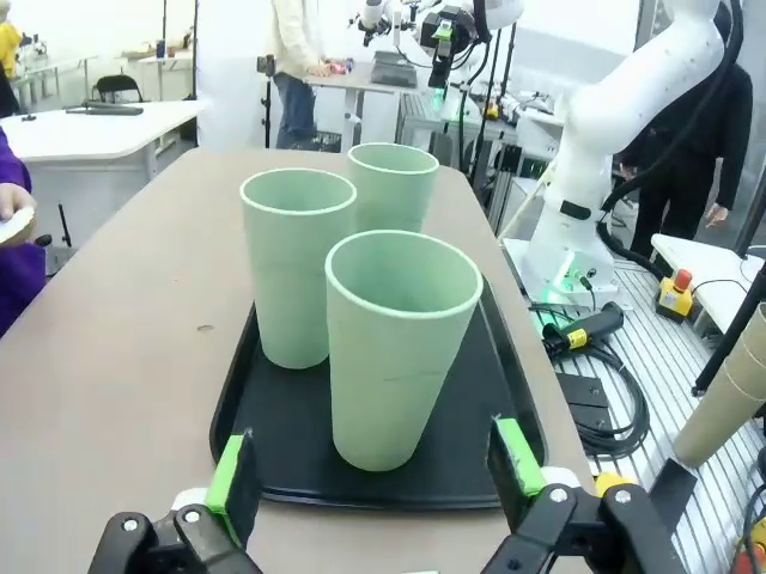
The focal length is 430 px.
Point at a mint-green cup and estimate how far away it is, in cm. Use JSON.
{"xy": [283, 245], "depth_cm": 29.0}
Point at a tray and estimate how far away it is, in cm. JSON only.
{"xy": [267, 397], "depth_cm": 34.5}
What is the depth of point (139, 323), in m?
0.397
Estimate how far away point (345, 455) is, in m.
0.302
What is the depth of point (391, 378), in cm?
23.0
